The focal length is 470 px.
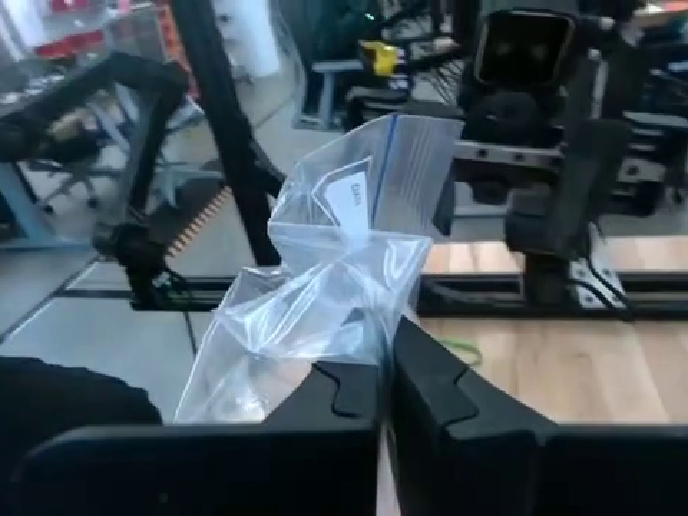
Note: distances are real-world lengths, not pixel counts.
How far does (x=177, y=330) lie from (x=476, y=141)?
1.86 meters

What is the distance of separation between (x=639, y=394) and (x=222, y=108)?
0.53 m

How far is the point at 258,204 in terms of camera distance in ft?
1.91

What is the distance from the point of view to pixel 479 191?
0.937 feet

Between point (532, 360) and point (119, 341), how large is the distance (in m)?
1.81

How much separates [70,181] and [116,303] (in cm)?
148.0

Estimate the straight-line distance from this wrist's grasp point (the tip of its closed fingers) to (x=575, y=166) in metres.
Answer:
0.18

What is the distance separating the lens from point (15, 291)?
96.42 inches

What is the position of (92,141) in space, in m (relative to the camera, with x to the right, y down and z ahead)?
(-1.778, -0.826, 3.240)

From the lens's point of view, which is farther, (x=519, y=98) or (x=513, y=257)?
(x=513, y=257)

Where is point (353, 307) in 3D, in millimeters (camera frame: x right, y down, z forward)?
(2, 10, 99)

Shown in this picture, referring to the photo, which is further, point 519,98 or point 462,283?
point 462,283

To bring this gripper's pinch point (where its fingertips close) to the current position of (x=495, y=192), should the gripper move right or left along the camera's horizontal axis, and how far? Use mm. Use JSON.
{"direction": "right", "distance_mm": 83}

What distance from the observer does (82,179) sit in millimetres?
3176

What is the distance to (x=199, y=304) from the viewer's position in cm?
72.9

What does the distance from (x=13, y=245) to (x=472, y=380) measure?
3.52 meters

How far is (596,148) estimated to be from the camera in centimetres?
23.1

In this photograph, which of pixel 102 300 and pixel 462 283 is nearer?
pixel 462 283

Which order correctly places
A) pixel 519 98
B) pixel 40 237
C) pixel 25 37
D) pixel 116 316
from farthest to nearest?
pixel 25 37, pixel 40 237, pixel 116 316, pixel 519 98

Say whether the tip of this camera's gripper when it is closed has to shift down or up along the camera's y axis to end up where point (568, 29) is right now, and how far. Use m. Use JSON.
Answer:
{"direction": "up", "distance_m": 0.132}

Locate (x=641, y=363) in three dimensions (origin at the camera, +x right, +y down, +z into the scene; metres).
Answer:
(0.316, 0.112, 0.495)

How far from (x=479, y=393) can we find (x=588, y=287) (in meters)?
0.56

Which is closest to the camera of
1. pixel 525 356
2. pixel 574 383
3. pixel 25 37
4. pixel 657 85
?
pixel 574 383

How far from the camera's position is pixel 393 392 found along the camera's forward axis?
0.287ft

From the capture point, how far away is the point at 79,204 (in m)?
3.17

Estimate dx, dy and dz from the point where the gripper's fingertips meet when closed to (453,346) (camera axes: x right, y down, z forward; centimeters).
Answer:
(12.4, 8.9, 45.9)

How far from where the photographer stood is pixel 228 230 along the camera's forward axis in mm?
2568
